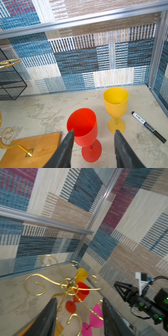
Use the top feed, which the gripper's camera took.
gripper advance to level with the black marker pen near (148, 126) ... 194mm
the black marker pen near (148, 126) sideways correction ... 217mm right
